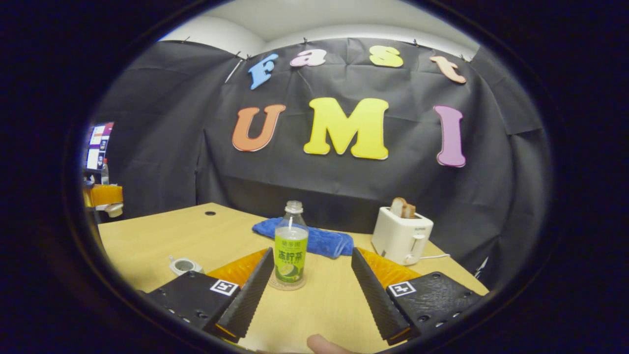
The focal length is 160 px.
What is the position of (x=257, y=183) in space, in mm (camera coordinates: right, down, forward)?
(-289, 15, 745)

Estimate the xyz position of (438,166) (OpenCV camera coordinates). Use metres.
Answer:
(0.474, -0.064, 0.480)

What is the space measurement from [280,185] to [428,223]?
59.9 cm

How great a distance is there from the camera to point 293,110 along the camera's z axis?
28.27 inches

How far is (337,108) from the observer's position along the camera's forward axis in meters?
0.641

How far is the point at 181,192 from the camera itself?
80.3 centimetres

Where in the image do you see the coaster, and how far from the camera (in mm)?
[286,286], 261 mm

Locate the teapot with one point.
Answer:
[184, 266]

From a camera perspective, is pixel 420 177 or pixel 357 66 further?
pixel 357 66

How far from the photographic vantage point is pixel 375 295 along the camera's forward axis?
6.7 centimetres

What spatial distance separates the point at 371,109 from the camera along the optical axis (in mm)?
590

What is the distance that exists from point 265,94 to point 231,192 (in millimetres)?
699

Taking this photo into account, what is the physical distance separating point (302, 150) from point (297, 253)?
52.5 centimetres

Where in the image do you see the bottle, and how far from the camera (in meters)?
[290, 250], 0.245 meters

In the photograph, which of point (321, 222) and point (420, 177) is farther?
point (321, 222)

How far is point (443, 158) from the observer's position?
0.459m

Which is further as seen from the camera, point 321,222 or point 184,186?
point 184,186

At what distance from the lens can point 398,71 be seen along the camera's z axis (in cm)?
54.4

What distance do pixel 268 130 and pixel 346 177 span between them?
1.588ft

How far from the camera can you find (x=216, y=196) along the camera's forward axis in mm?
875

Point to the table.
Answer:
(157, 241)
